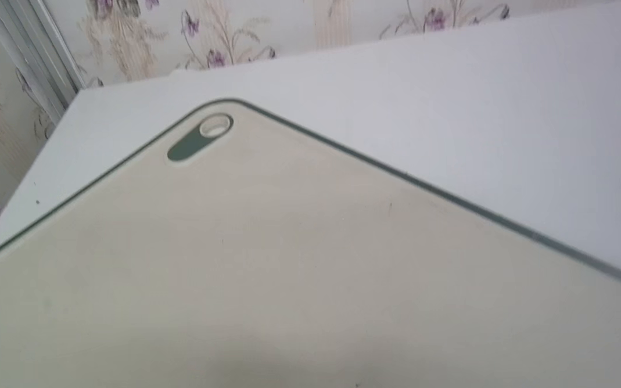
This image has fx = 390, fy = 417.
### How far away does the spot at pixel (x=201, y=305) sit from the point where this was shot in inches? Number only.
8.5

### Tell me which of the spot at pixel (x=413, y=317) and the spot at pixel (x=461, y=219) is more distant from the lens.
spot at pixel (x=461, y=219)

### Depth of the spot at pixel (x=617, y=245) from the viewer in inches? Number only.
8.7

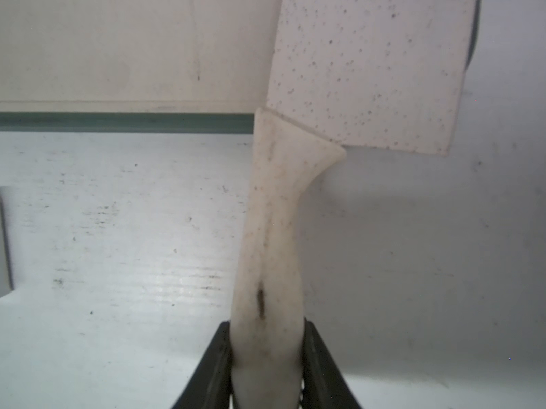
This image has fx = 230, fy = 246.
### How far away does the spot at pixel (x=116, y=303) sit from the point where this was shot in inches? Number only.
4.5

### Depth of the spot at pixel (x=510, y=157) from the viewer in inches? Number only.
4.2

